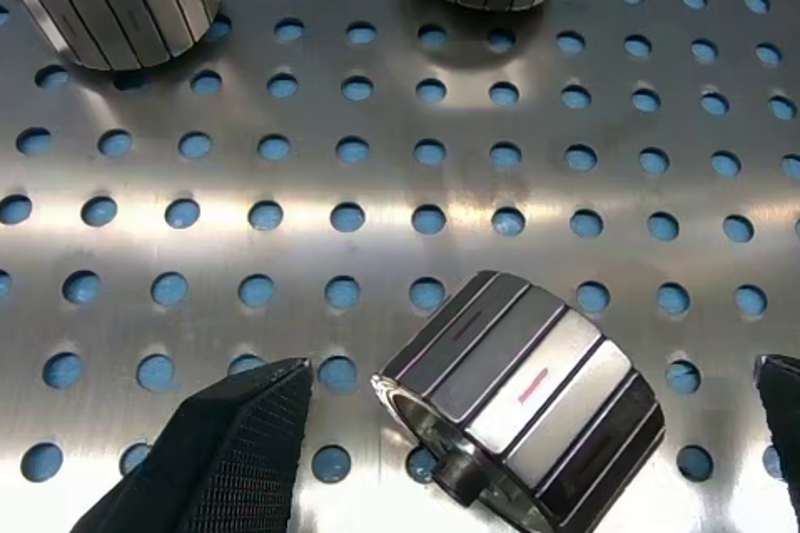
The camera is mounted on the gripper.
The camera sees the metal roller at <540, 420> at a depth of 9.3 cm.
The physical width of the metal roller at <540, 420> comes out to 3.8 cm.
